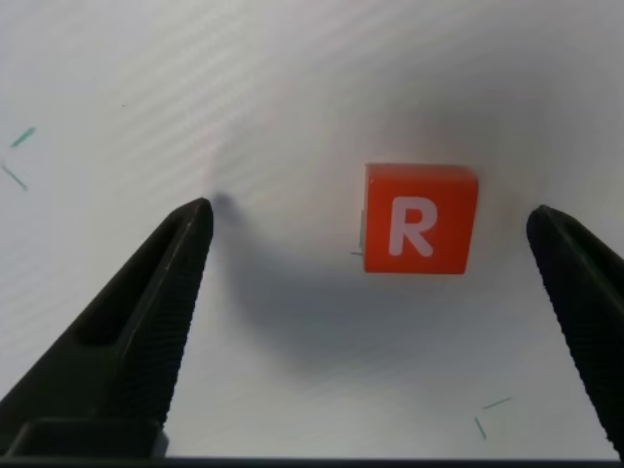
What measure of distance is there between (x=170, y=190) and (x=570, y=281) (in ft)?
0.374

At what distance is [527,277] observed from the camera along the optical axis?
135 millimetres

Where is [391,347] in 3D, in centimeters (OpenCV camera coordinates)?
(2.9, 4.1, 14.9)

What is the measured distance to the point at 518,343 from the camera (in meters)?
0.146

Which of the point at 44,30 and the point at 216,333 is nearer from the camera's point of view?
the point at 44,30

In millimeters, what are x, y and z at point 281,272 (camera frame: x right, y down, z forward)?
(-10, 13, 140)

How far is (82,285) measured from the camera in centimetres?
14.6

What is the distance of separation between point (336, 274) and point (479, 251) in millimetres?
47

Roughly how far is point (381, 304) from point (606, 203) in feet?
0.253

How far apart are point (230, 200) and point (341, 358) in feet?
0.227

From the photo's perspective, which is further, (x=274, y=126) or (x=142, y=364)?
(x=274, y=126)

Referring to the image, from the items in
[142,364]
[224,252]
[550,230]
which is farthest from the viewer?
[224,252]

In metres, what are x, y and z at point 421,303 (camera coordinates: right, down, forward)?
(0.038, 0.024, 0.141)

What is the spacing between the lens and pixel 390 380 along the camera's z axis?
15.5 cm

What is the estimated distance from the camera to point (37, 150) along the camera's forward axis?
0.422ft

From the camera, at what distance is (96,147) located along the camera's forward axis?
127 mm

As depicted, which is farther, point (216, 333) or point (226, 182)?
point (216, 333)

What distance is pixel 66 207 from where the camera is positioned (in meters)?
0.135

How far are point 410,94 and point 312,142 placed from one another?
0.031 m

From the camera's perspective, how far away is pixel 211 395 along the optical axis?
162 millimetres

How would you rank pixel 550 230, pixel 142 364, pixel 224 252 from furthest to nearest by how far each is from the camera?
pixel 224 252, pixel 550 230, pixel 142 364

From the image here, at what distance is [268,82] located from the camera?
11.7cm

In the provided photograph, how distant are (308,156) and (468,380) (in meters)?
0.102
